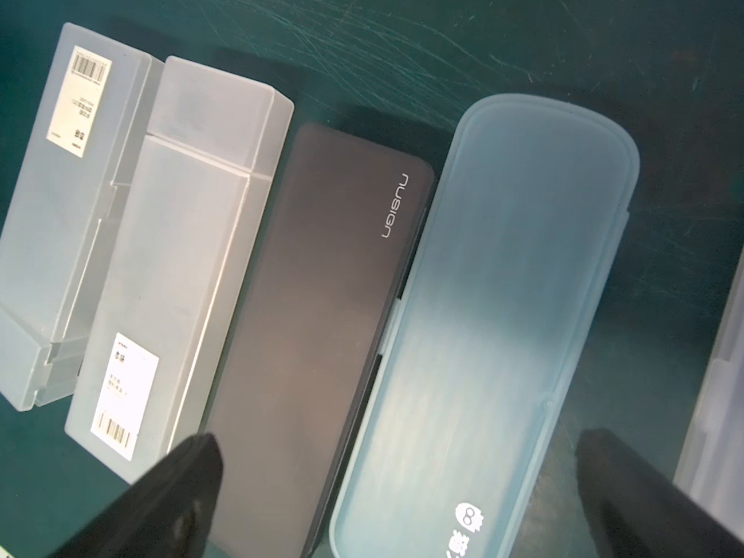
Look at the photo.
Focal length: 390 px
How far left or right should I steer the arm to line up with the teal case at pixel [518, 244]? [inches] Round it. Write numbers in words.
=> Two inches right.
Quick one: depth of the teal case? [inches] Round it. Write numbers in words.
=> Six inches.
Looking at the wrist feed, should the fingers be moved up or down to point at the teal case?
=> Up.
